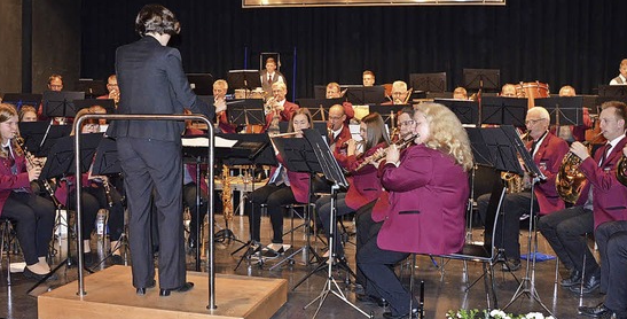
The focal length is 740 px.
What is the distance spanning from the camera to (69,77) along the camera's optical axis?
14836 millimetres

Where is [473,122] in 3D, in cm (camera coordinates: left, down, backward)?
(-163, -38, -750)

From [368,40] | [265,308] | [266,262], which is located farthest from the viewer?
[368,40]

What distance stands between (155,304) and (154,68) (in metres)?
1.36

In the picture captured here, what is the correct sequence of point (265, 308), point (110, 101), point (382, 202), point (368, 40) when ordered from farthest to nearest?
1. point (368, 40)
2. point (110, 101)
3. point (382, 202)
4. point (265, 308)

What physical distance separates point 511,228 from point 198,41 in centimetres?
1011

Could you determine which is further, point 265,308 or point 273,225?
point 273,225

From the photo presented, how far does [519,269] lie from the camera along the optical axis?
6398 mm

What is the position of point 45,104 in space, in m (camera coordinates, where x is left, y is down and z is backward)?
(3.07, -0.62, -8.51)

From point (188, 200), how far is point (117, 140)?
2628mm

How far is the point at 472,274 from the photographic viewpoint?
6218mm

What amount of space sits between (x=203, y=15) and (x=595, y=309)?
37.7ft

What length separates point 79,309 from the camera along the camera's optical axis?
14.3 ft

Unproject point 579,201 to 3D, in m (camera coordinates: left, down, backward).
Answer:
(-2.13, 0.34, -5.89)

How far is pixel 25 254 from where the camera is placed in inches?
233

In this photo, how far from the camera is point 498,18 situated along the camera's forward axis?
13502mm

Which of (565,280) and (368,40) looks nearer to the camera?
(565,280)

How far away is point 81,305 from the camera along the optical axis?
171 inches

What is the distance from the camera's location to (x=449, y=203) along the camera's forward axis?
14.8 ft

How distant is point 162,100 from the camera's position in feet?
13.7

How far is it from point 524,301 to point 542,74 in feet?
28.6

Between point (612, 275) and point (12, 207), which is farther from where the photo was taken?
point (12, 207)

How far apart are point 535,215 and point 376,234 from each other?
1.97 meters
